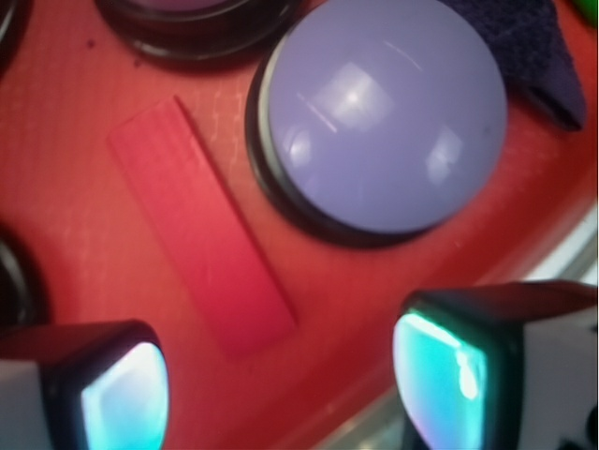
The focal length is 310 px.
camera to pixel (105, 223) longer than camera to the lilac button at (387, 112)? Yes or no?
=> Yes
